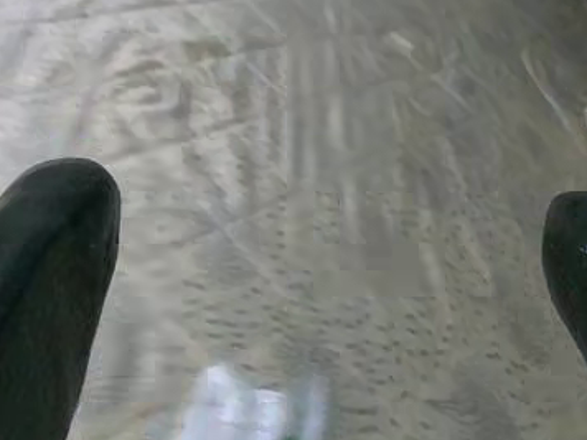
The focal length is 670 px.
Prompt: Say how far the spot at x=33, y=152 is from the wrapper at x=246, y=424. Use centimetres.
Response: 26.6 cm.

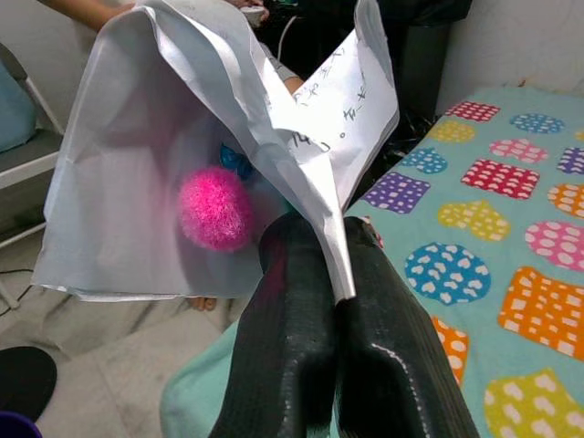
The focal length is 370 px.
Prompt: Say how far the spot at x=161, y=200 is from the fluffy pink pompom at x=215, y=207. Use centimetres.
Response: 1.5 cm.

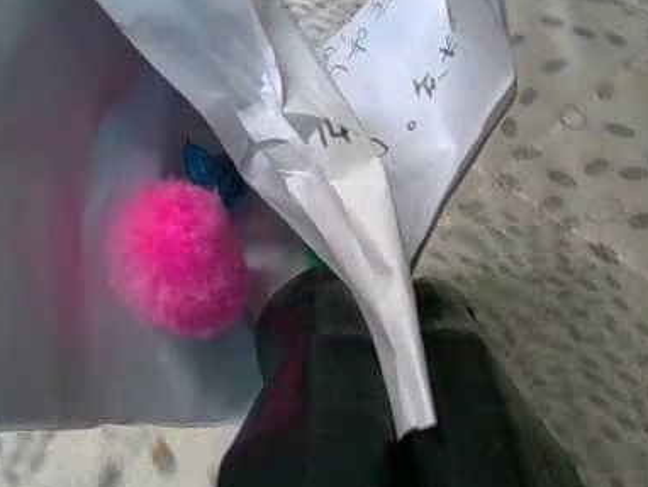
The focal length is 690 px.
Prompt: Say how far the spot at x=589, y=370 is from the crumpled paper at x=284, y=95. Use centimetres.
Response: 11.9 cm.

